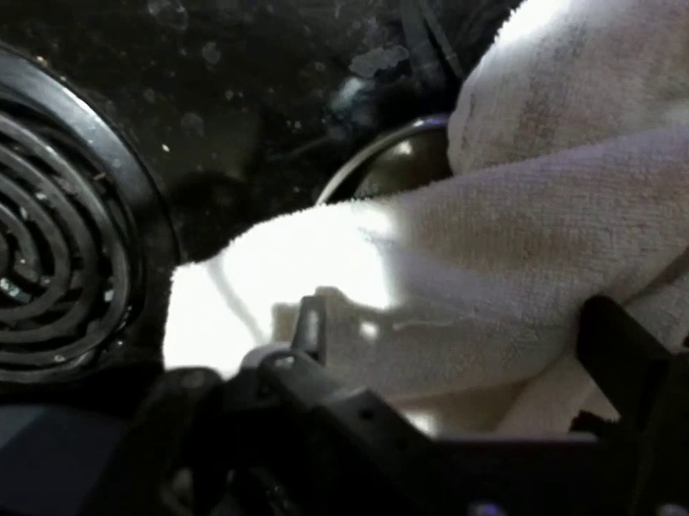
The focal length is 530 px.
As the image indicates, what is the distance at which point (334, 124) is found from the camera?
0.212m

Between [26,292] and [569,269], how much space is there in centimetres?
24.8

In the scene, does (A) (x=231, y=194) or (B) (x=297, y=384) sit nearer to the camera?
(B) (x=297, y=384)

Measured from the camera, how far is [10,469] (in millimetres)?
232

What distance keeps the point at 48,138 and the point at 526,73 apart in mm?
189

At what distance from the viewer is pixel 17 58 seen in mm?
214

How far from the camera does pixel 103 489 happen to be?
0.269 feet

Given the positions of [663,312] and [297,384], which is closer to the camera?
[297,384]

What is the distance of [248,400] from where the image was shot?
0.113m

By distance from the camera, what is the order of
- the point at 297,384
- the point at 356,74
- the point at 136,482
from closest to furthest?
1. the point at 136,482
2. the point at 297,384
3. the point at 356,74

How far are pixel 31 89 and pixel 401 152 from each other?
0.500 ft

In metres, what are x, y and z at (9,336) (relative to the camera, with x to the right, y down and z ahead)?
(-0.171, 0.040, 0.273)

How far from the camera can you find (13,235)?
251 millimetres

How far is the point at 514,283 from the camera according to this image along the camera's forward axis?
159 mm

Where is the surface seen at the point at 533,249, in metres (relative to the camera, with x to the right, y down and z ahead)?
(0.056, -0.002, 0.155)

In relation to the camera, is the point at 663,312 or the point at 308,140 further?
the point at 308,140

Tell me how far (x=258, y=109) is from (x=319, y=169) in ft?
0.114

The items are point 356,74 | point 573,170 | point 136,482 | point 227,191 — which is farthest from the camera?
point 227,191

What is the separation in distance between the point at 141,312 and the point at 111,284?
0.071 feet

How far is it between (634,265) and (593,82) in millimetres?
55

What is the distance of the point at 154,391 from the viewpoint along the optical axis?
0.107 meters

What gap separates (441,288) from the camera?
161 mm

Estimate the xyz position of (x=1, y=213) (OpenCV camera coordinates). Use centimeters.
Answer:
(-15.2, -2.0, 23.7)
